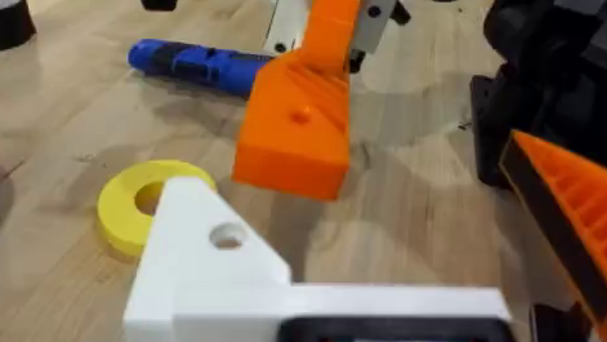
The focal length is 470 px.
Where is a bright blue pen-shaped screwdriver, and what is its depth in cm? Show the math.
Location: (195, 62)
Edges: (195, 84), (201, 46)
Size in the image = √((201 − 195)² + (84 − 46)²) = 38 px
True size ≈ 4.1 cm
Distance = focal length × true size ÷ size in the image = 470 × 4.1 ÷ 38 = 50.7 cm
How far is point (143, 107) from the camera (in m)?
0.474
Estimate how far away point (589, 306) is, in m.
0.143
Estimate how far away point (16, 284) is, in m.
0.304
